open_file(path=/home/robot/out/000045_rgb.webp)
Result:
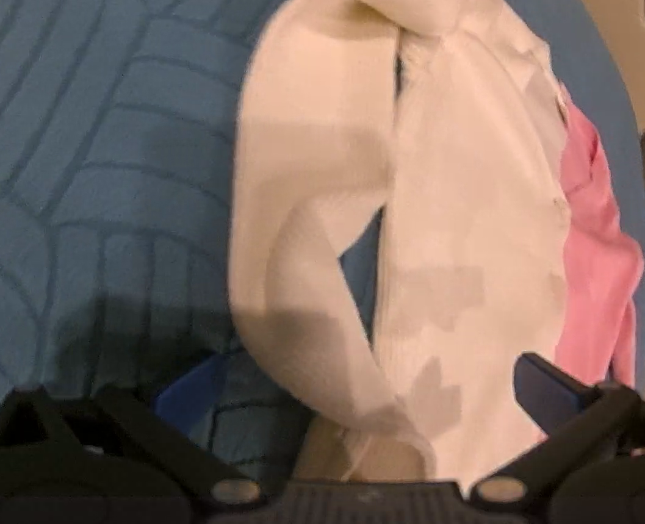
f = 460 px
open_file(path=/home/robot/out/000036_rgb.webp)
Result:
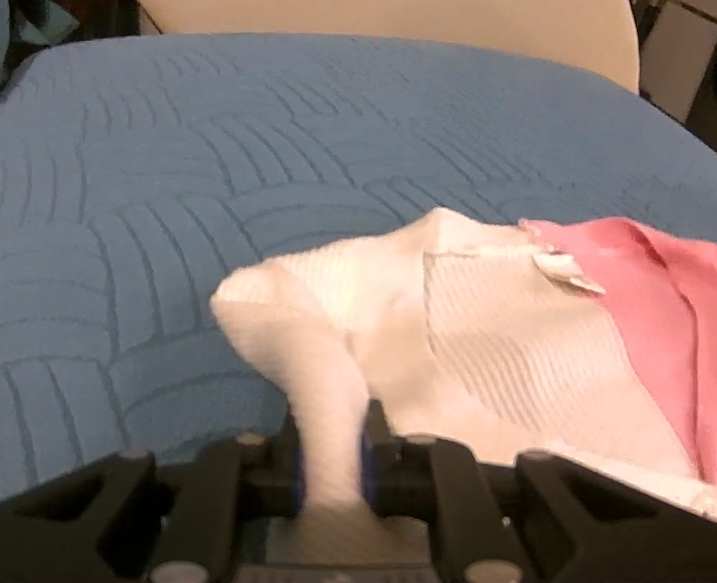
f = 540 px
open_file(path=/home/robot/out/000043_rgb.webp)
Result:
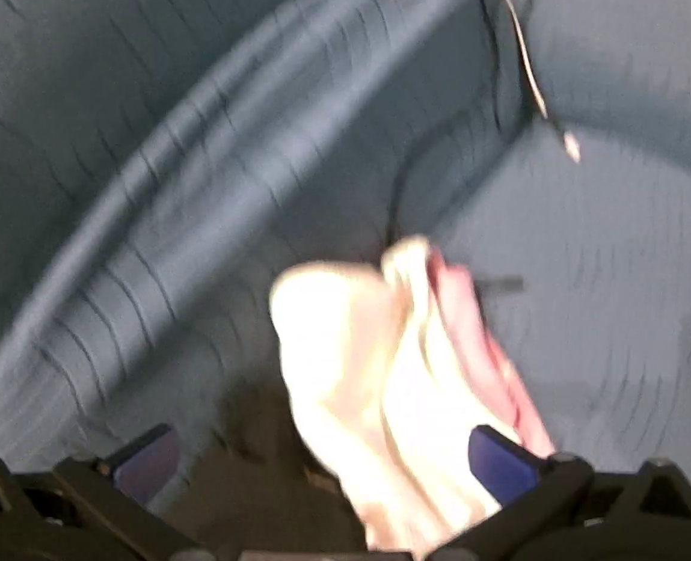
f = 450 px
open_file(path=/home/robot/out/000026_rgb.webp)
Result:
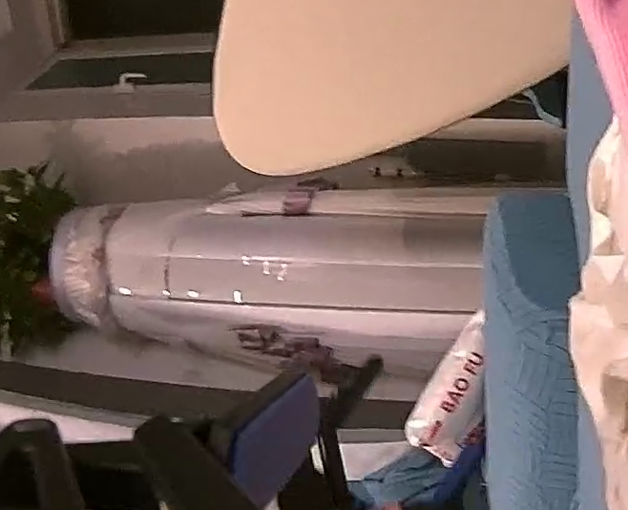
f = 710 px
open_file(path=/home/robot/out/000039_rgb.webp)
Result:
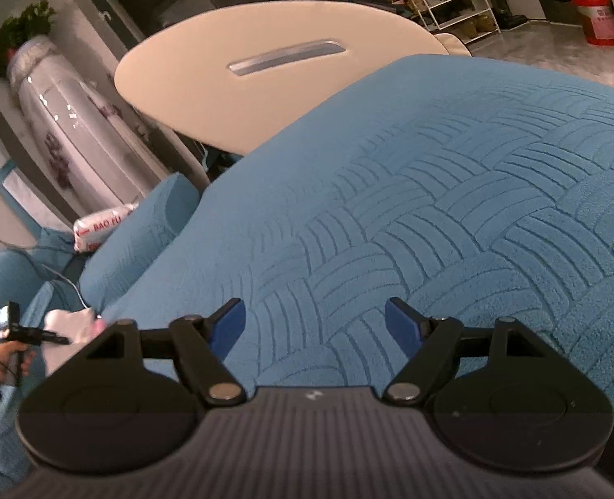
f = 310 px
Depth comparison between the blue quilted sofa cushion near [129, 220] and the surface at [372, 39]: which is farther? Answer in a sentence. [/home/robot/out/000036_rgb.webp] Between the blue quilted sofa cushion near [129, 220] and the surface at [372, 39], the object deeper in the scene is the surface at [372, 39].
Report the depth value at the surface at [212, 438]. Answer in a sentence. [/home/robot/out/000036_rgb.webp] The camera is separated from the surface at [212, 438] by 149 mm.
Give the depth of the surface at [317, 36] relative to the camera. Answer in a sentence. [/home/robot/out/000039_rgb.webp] The camera sees the surface at [317, 36] at a depth of 804 mm.
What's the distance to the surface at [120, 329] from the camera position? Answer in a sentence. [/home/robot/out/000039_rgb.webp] The surface at [120, 329] is at a depth of 82 mm.
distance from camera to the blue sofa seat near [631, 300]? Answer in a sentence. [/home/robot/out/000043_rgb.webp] In camera coordinates, the blue sofa seat near [631, 300] has a depth of 368 mm.
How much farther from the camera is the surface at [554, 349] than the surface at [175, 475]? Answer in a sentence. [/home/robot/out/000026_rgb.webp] Relative to the camera, the surface at [554, 349] is deeper than the surface at [175, 475] by 724 mm.
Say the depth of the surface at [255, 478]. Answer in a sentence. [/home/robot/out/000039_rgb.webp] The surface at [255, 478] lies at roughly 38 mm from the camera.
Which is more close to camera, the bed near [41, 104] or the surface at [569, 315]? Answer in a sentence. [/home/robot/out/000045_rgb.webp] The bed near [41, 104] and the surface at [569, 315] differ in depth, and the closer of them is the bed near [41, 104].
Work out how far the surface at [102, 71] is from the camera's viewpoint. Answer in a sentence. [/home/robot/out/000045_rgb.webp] The distance from the camera to the surface at [102, 71] comes out to 124 mm.
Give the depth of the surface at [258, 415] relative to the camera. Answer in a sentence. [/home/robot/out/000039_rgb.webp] The z-distance from the camera to the surface at [258, 415] is 54 mm.
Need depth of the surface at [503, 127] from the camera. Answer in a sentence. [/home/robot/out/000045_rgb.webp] Seen from the camera, the surface at [503, 127] lies at a depth of 236 mm.
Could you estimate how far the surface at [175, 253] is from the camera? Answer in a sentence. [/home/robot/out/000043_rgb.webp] The distance from the camera to the surface at [175, 253] is 283 mm.
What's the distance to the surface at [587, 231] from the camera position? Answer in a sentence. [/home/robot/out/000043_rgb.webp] The surface at [587, 231] lies at roughly 417 mm from the camera.
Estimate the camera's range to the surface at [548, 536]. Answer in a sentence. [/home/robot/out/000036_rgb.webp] In camera coordinates, the surface at [548, 536] has a depth of 73 mm.
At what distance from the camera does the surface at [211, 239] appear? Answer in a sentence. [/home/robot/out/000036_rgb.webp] The surface at [211, 239] appears at a camera distance of 219 mm.
